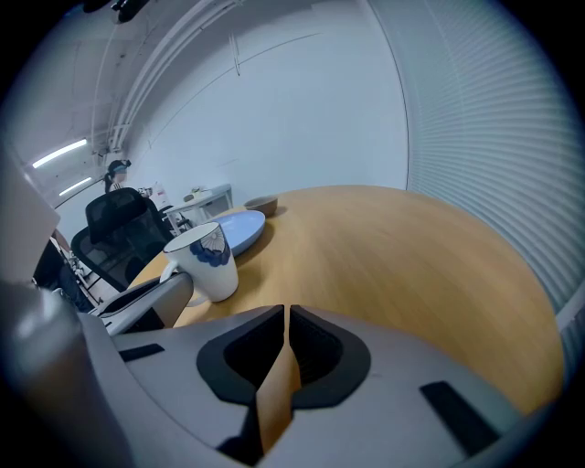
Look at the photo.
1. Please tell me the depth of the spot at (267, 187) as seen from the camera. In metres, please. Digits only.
1.459
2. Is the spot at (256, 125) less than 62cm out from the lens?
No.
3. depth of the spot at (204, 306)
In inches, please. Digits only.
6.5
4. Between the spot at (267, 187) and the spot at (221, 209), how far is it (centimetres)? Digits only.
81.9
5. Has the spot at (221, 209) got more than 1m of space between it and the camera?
Yes.
